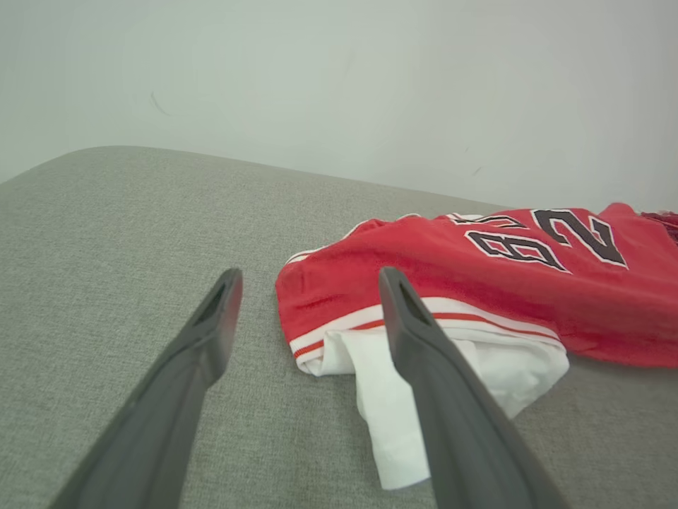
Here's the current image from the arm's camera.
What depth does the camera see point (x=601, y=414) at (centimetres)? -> 21.1 cm
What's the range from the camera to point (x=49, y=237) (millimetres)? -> 234 mm
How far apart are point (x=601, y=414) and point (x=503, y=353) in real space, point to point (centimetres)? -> 8.6 cm
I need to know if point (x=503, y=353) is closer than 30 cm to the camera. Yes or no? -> Yes
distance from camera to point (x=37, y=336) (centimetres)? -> 17.1 cm
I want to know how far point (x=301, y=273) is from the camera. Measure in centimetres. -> 20.0 cm
